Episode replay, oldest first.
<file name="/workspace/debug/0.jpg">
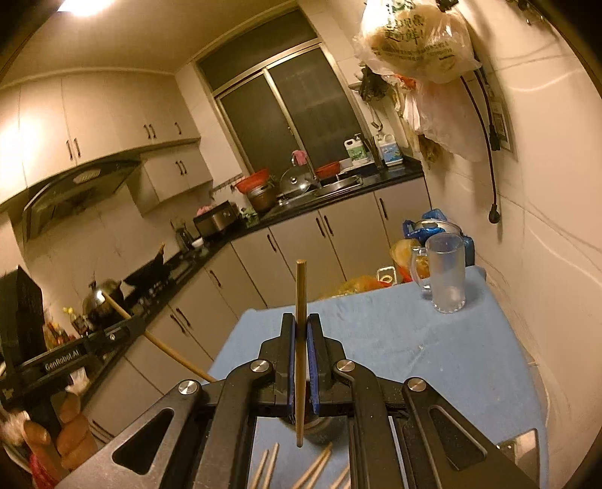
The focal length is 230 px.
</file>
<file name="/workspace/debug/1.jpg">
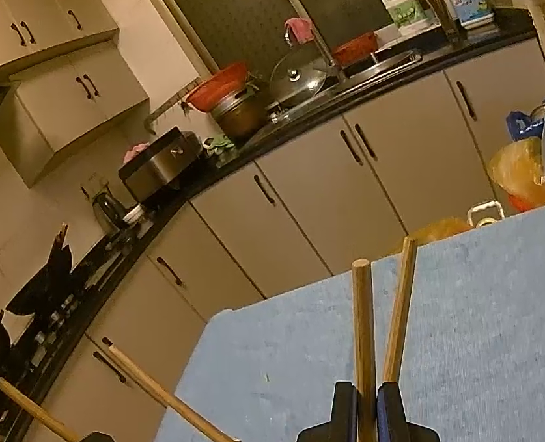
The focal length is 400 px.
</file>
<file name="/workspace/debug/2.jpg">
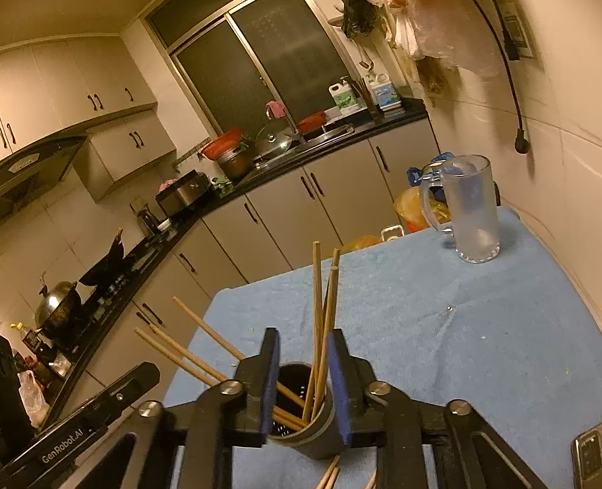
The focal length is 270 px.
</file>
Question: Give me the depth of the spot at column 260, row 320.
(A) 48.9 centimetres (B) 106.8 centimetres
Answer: (A) 48.9 centimetres

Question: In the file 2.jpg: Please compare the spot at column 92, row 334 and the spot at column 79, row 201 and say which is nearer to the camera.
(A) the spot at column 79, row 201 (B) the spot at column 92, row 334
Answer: (B) the spot at column 92, row 334

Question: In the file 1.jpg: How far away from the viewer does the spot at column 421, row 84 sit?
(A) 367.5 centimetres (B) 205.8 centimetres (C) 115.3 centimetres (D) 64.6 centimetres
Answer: (C) 115.3 centimetres

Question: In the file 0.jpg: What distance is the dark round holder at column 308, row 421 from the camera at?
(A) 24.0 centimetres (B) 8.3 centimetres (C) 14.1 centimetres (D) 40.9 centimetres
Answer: (A) 24.0 centimetres

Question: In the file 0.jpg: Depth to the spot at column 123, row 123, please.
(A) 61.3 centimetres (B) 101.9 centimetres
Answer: (B) 101.9 centimetres

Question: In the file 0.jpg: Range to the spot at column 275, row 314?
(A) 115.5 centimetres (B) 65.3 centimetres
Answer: (B) 65.3 centimetres

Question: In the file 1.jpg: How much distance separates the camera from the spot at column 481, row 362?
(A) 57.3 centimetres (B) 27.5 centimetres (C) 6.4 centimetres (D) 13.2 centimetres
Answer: (B) 27.5 centimetres

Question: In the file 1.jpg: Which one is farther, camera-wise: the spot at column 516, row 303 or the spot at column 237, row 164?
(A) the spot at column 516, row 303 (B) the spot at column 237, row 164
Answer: (B) the spot at column 237, row 164

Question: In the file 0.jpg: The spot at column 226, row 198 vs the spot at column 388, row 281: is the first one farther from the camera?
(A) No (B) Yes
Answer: (B) Yes

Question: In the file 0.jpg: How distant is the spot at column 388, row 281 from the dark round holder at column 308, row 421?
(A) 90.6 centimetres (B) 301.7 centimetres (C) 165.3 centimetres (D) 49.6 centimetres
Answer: (A) 90.6 centimetres

